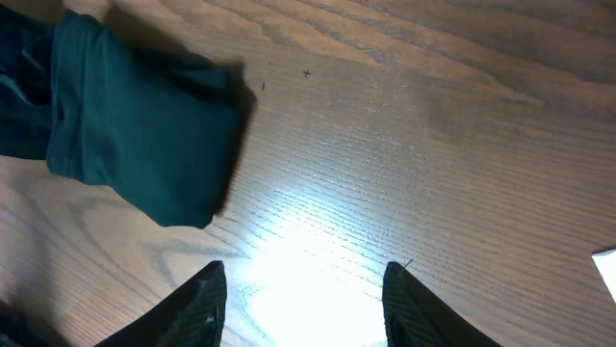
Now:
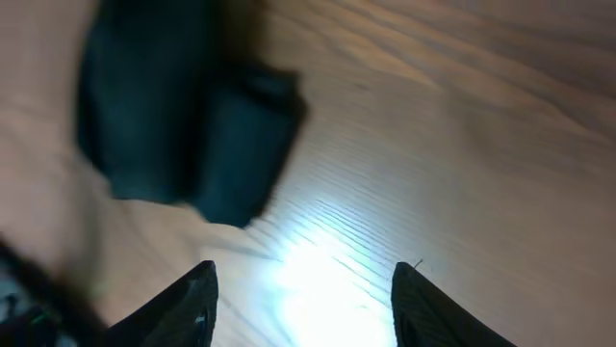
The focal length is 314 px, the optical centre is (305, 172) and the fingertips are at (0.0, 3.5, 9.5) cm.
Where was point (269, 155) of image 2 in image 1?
[220, 151]
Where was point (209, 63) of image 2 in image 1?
[140, 60]
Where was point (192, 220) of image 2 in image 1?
[151, 225]
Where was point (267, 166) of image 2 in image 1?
[219, 162]
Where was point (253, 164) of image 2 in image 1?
[204, 161]
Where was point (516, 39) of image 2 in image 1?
[448, 11]
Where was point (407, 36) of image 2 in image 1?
[344, 17]
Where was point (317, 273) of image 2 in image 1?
[285, 265]
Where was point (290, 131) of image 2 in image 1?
[239, 124]
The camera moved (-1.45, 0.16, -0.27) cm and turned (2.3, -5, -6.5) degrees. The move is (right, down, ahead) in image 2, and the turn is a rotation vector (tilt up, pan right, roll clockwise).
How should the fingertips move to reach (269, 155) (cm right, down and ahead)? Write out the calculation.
In image 1: (220, 151)
Lens distortion: small
Without the rotation = (220, 151) rotated by (-2.3, 5, 6.5) degrees = (251, 156)
Disparity in x = 251 − 269 = -18 px
Pixels from centre = 251 − 305 = -54 px
Depth = (focal length × move right − pixels from centre × move ahead) / disparity = (314 × (-1.45) − (-54) × (-0.27)) / (-18) = (-455.3 − 14.58) / (-18) = -469.88 / (-18) = 26.1 cm
Right of the camera = (x − centre x) × depth / focal length = (269 − 305) × 26.1 / 314 = -3.0 cm
Down from the camera = (y − centre y) × depth / focal length = (155 − 172) × 26.1 / 314 = -1.4 cm
Offset = (right, down, depth) − fingertips = (-3.0, -1.4, 26.1) − (0.0, 3.5, 9.5) = (-3.0, -4.9, 16.6) cm
Between the fingers? no
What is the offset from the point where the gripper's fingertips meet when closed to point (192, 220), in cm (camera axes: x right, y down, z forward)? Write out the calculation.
In image 1: (151, 225)
Lens distortion: small, but the point shifts too little to triangulate reliably
Depth by eye ≈ 31.5 cm
Right of the camera = (x − centre x) × depth / focal length = (192 − 305) × 31.5 / 314 = -11.3 cm
Down from the camera = (y − centre y) × depth / focal length = (220 − 172) × 31.5 / 314 = 4.8 cm
Offset = (right, down, depth) − fingertips = (-11.3, 4.8, 31.5) − (0.0, 3.5, 9.5) = (-11.3, 1.3, 22.0) cm
Between the fingers? no
